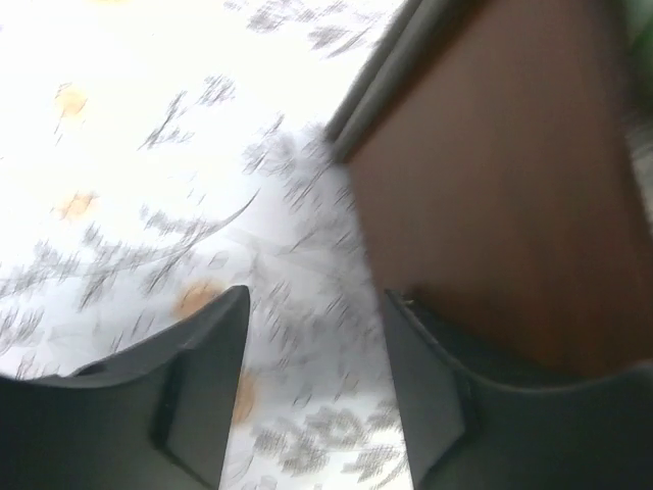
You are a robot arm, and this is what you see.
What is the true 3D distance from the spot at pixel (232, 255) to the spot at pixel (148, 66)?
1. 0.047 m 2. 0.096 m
2. 0.096 m

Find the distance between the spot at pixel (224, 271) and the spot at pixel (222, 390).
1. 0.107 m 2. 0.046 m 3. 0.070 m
3. 0.070 m

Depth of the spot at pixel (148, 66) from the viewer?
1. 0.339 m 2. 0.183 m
2. 0.183 m

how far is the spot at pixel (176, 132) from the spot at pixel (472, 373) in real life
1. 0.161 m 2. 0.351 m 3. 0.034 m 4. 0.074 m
1. 0.161 m

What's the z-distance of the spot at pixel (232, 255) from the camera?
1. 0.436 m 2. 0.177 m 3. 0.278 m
2. 0.177 m

